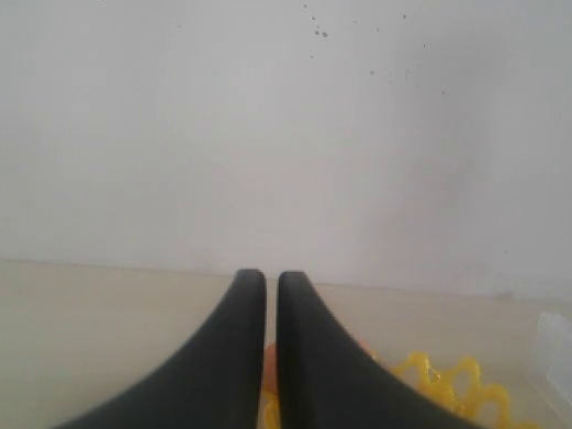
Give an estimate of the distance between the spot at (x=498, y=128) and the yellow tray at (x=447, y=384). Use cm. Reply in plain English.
34.3cm

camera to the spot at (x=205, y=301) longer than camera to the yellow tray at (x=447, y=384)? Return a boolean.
true

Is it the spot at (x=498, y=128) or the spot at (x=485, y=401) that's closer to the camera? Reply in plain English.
That would be the spot at (x=485, y=401).

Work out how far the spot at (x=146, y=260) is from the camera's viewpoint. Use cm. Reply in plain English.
About 68.9cm.

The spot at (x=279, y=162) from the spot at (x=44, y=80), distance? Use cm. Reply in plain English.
Close to 28.5cm.

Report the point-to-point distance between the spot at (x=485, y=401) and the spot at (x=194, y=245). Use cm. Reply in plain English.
Looks like 38.1cm.

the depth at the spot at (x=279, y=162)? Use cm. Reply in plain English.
65.8cm.

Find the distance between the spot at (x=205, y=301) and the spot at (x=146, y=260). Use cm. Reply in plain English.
I get 10.7cm.

